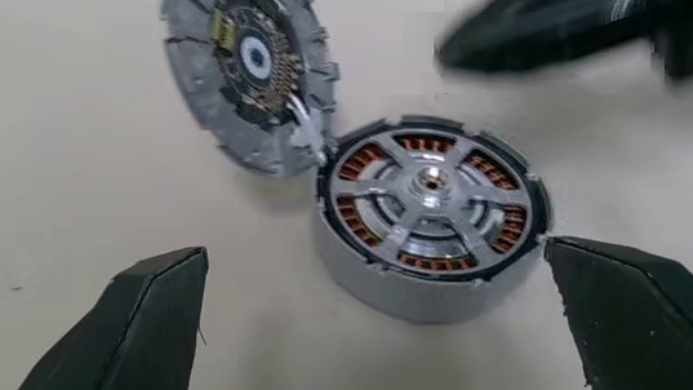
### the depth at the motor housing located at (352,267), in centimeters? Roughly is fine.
16 centimeters

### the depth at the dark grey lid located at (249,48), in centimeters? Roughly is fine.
17 centimeters

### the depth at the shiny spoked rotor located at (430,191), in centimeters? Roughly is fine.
18 centimeters

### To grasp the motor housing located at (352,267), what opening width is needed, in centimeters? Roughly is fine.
8 centimeters

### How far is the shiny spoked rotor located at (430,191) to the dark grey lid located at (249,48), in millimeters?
80 millimeters

